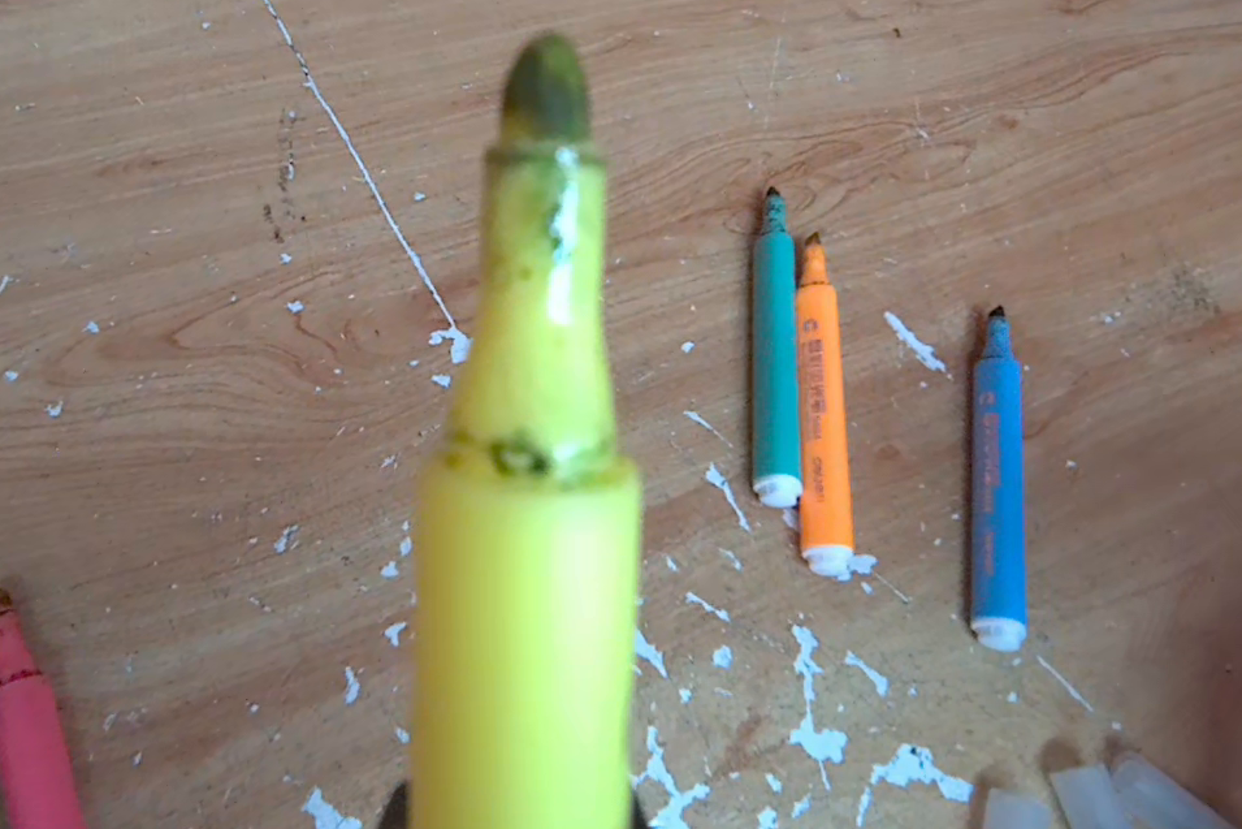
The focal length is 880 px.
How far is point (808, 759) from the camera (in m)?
0.258
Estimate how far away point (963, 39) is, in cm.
42.0
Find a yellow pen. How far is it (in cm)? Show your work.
Pixel: (520, 630)
Opposite edges: (418, 584), (637, 591)
Apparent span = sqrt((637 - 418)^2 + (591 - 584)^2) = 219 px
Real span: about 1.4 cm
Distance from the camera = focal length * real span / apparent span = 880 * 1.4 / 219 = 5.6 cm
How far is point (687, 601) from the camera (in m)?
0.274
